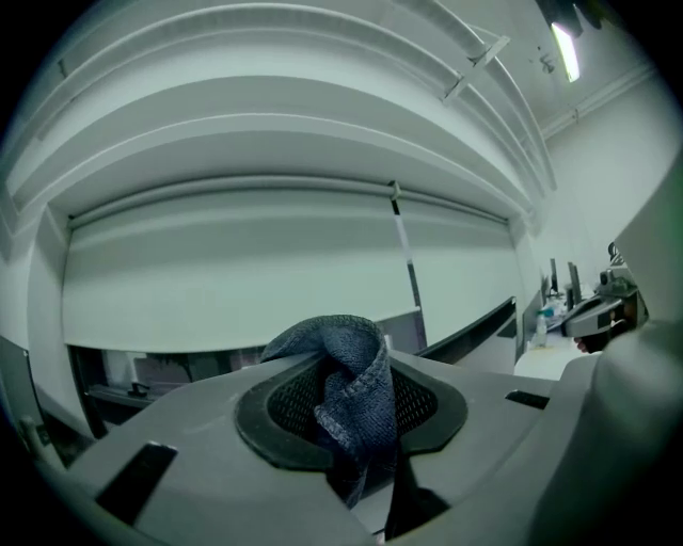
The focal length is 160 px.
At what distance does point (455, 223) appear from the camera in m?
0.93

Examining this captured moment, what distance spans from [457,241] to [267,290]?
1.06m

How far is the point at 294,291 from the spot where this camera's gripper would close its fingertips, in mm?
444

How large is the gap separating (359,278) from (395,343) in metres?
0.31

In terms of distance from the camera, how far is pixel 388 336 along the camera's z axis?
609mm

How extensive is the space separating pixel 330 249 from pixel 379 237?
0.755 ft

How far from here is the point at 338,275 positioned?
0.58 metres

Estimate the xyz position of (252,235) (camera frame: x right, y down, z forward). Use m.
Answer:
(-0.328, -0.129, 0.506)

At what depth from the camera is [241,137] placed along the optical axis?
36.7 cm

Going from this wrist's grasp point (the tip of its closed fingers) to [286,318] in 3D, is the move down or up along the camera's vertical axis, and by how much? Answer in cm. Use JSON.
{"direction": "down", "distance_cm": 9.5}

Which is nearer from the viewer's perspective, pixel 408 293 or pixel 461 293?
pixel 408 293

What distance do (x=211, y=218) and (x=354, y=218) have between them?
1.826 feet

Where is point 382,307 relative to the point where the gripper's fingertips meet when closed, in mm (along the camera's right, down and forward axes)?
(131, 86, 502)

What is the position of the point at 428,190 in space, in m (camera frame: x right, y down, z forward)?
(0.475, -0.478, 0.824)

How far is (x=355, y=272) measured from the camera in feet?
1.99

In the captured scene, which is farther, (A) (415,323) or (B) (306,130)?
(A) (415,323)

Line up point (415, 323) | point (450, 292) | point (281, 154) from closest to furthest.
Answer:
point (281, 154), point (415, 323), point (450, 292)

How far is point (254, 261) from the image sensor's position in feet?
1.61

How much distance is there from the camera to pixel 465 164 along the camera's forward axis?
82.7 centimetres

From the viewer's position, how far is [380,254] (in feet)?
2.17

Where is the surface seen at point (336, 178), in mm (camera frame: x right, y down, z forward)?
(-44, -403, 636)

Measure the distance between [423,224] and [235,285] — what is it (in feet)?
2.92

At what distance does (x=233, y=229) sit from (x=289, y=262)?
0.24 meters

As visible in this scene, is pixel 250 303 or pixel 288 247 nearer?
pixel 250 303

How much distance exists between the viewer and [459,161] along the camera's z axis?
2.634 feet

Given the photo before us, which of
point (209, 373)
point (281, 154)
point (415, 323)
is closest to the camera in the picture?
point (209, 373)

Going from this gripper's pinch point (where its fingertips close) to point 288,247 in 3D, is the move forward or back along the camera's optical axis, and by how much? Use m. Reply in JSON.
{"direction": "forward", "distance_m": 0.431}
